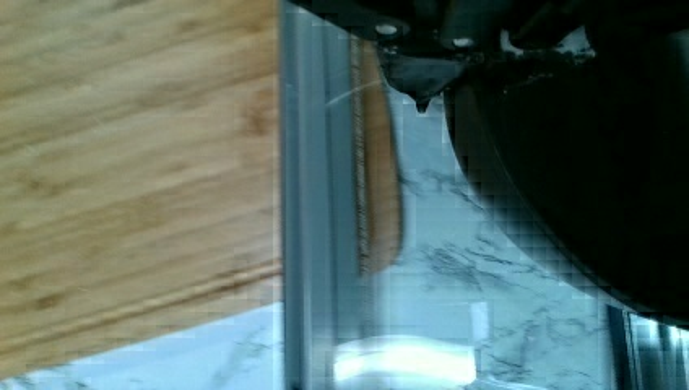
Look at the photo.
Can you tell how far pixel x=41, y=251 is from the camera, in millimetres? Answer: 302 mm.
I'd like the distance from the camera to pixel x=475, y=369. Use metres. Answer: 0.29 m.
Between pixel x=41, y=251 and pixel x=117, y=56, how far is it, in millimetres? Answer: 128 mm.
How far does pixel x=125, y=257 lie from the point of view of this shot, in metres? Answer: 0.30 m.
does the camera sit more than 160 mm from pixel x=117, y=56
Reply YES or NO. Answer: YES.
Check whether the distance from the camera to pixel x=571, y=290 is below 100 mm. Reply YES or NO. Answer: NO.
